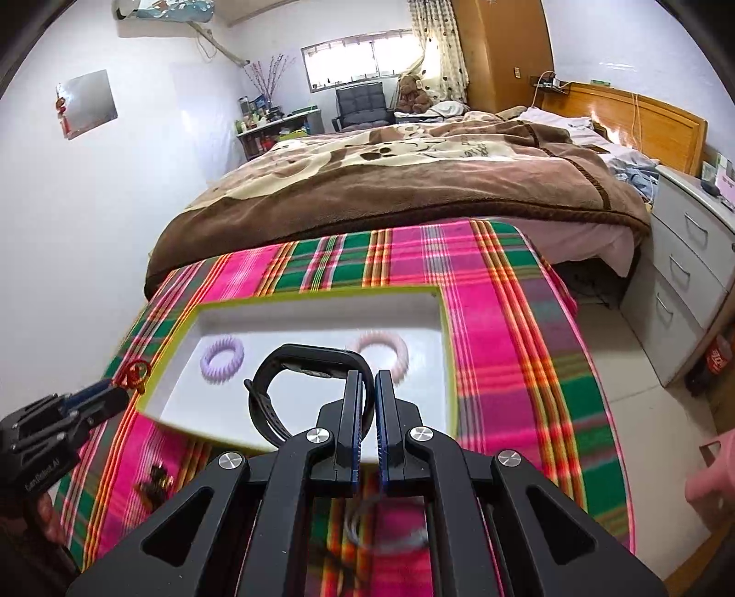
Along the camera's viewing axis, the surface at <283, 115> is 2.213 meters out.
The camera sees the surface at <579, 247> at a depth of 0.603 meters.
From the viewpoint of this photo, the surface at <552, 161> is 0.680 meters away.
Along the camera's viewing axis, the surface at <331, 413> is 0.091 meters out.
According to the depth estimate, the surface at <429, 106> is 2.084 meters from the camera.
